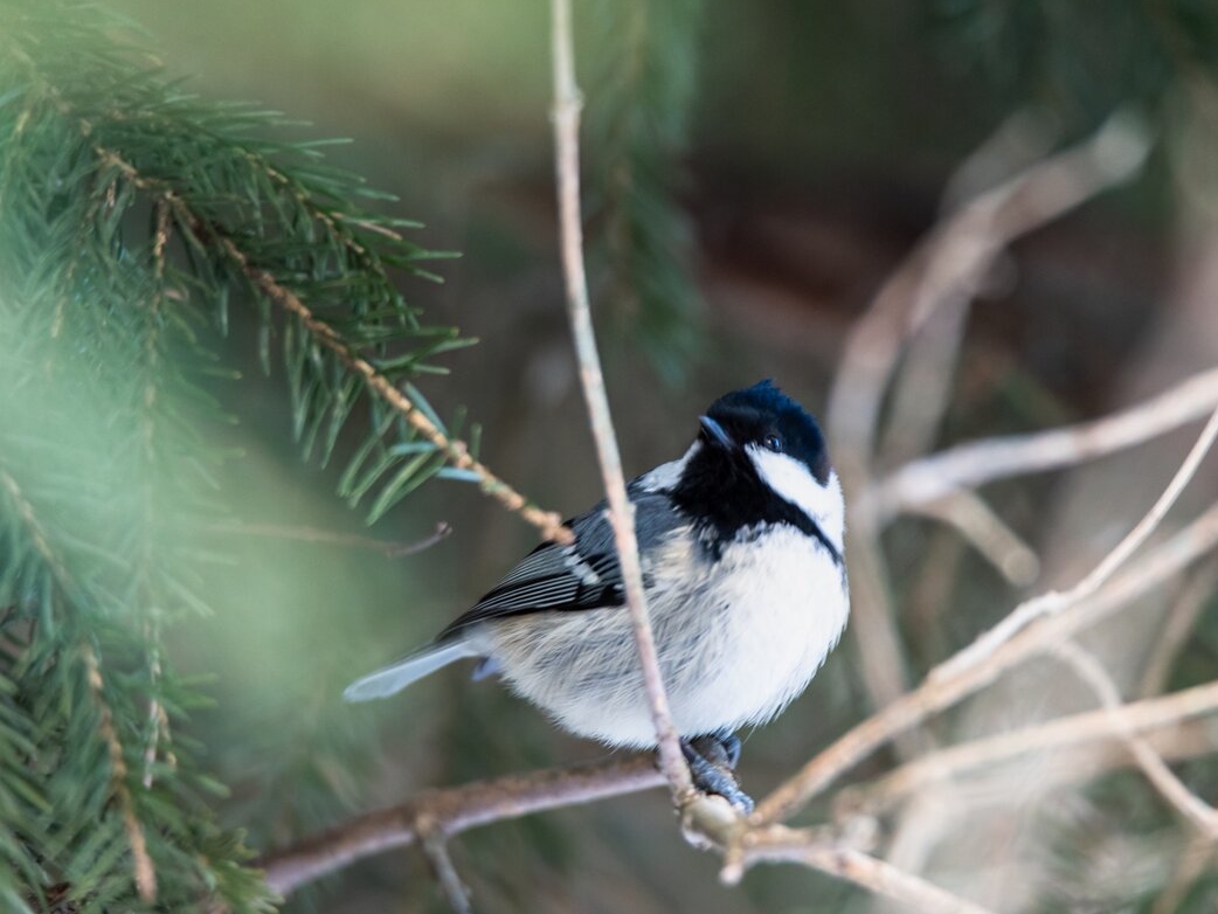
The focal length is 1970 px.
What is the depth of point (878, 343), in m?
0.524
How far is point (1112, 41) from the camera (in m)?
0.484
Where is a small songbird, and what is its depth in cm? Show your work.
Position in the image: (694, 587)
Edges: (353, 700), (837, 493)
Size in pixels = √((837 − 353)² + (700 − 493)²) = 526 px
Physical size ≈ 10.5 cm
Depth = focal length × physical size / size in pixels = 1970 × 10.5 / 526 = 39.3 cm
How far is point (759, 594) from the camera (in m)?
0.384
